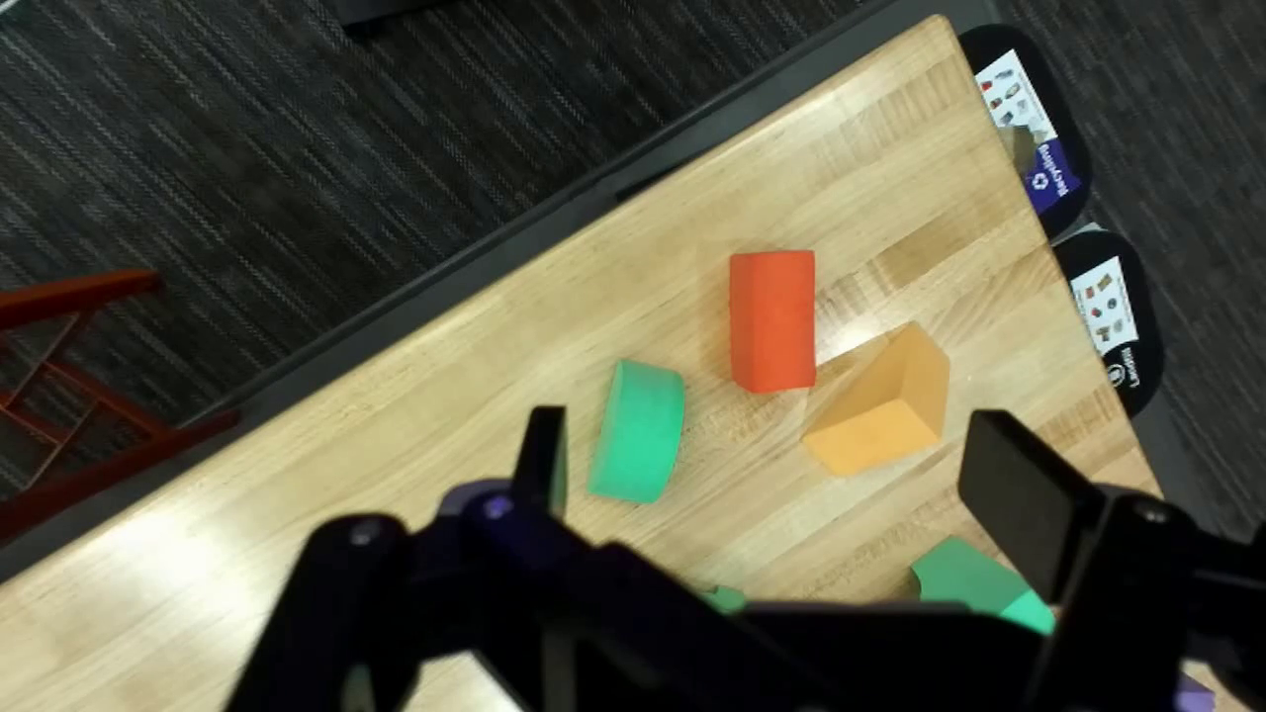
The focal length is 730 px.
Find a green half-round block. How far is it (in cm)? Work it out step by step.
Location: (635, 458)
Opposite edges: (625, 499), (656, 368)
Size in the image = √((656 - 625)² + (499 - 368)²) = 135 px
Physical size ≈ 7.4 cm
Distance = focal length × physical size / size in the image = 730 × 7.4 / 135 = 40.0 cm
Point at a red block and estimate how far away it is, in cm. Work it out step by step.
Location: (771, 275)
Opposite edges: (772, 252), (773, 391)
Size in the image = √((773 - 772)² + (391 - 252)²) = 139 px
Physical size ≈ 7.4 cm
Distance = focal length × physical size / size in the image = 730 × 7.4 / 139 = 38.9 cm
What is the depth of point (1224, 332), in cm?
170.0
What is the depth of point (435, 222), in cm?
130.4
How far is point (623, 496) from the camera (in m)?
0.399
